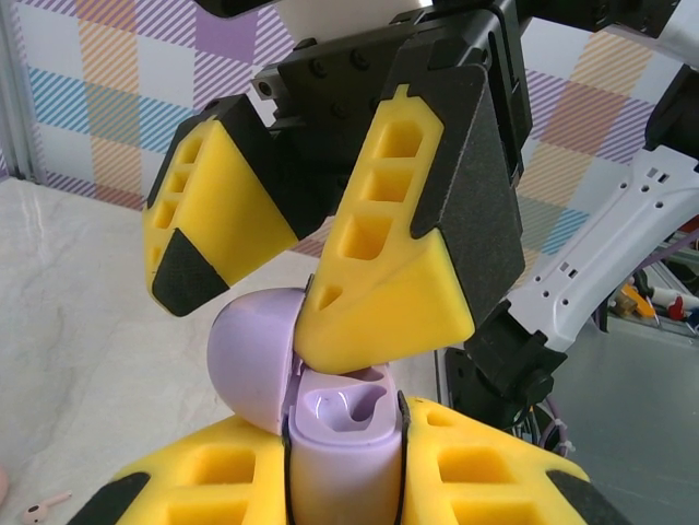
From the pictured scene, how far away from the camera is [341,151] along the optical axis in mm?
156

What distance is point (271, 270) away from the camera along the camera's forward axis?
64.7cm

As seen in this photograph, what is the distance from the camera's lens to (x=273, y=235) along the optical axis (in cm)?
16.1

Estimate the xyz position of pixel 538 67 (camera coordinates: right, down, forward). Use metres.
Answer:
(0.269, -0.270, 0.585)

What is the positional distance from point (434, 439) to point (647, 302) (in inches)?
36.17

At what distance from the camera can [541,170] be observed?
661 mm

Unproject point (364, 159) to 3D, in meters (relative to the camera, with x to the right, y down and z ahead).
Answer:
(0.005, -0.024, 0.097)

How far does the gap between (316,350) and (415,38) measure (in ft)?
0.258

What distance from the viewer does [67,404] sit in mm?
404

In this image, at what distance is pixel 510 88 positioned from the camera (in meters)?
0.112

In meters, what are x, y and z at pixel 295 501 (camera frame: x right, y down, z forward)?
(-0.008, 0.039, 0.070)

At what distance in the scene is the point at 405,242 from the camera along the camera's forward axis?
0.272ft

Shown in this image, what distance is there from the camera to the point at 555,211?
2.284ft

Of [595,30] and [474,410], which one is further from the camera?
[474,410]

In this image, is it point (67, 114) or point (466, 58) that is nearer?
point (466, 58)

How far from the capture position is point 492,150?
9.3 centimetres

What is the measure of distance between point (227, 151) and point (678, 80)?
15.82 inches

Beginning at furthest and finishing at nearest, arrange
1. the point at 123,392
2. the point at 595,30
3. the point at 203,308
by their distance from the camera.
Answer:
the point at 203,308, the point at 123,392, the point at 595,30

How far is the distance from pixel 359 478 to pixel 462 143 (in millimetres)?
63

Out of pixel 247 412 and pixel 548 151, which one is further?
pixel 548 151

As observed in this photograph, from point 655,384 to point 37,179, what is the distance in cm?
107.1

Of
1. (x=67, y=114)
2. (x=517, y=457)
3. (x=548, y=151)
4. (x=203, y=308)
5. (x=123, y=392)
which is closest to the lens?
(x=517, y=457)

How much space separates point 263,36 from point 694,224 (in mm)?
603
